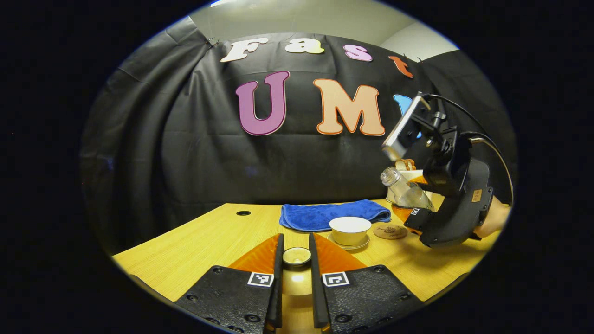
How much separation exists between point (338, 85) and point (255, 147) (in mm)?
488

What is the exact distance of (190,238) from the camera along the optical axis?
24.8 cm

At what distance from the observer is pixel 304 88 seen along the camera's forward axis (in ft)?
1.84

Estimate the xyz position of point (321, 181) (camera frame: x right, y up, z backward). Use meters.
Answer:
(0.106, -0.054, -0.615)

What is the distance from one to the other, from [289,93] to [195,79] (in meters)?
0.52

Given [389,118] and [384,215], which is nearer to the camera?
[384,215]

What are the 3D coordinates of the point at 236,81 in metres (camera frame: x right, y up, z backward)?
(-0.297, 0.503, -0.571)

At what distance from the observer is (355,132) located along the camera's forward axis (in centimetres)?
57.7

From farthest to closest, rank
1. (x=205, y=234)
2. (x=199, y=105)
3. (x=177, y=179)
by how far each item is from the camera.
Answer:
1. (x=199, y=105)
2. (x=177, y=179)
3. (x=205, y=234)

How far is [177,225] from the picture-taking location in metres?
0.46

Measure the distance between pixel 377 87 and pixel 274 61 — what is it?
1.792 ft

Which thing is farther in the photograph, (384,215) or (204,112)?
(204,112)

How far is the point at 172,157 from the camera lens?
0.46 meters

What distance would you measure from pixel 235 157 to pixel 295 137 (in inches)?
10.79

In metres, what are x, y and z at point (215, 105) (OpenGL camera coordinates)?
(-0.384, 0.351, -0.570)

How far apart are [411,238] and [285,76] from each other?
0.69 metres

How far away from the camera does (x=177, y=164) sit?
47.9 centimetres

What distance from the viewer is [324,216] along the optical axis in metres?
0.38

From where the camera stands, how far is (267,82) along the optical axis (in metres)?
0.49

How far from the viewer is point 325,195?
62.7 centimetres

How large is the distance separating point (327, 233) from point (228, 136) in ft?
1.90

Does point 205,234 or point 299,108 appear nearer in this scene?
point 205,234

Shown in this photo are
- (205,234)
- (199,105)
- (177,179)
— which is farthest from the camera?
(199,105)
